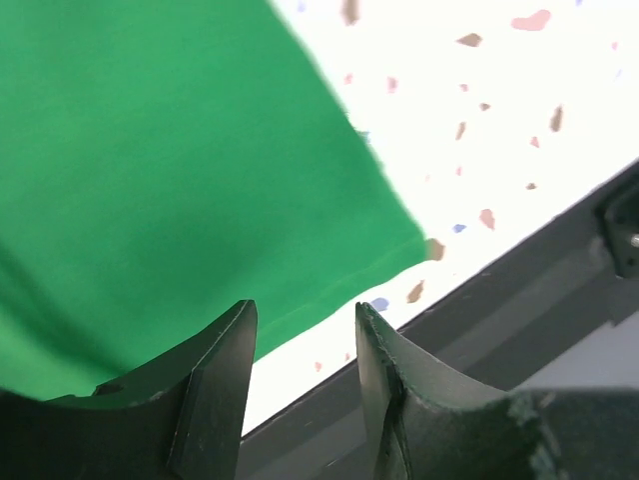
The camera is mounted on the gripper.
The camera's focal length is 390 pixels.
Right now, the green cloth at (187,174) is 0.093 m from the gripper tips.
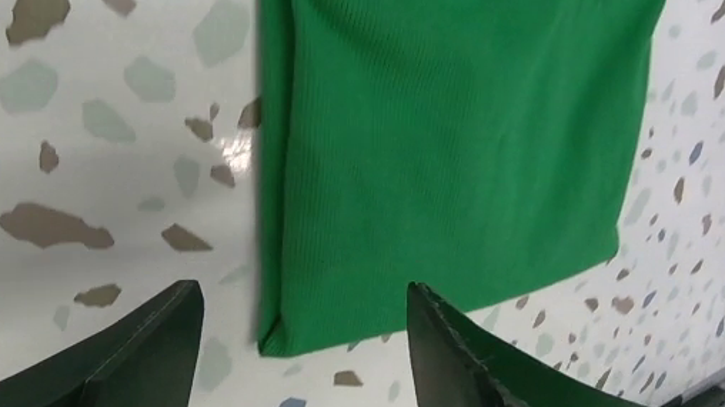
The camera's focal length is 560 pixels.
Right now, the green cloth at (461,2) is 0.114 m from the gripper tips.
